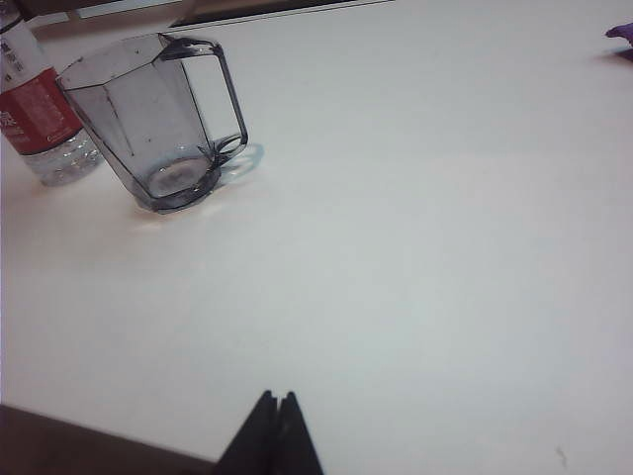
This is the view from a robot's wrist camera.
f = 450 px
(1) Compute the distance along the gripper's forward axis from the finger tips to the bottle seen at [41, 124].
Solution: 294 mm.
(2) Which way should I jog the tool to line it up with the bottle seen at [41, 124], left or right?
Solution: Left.
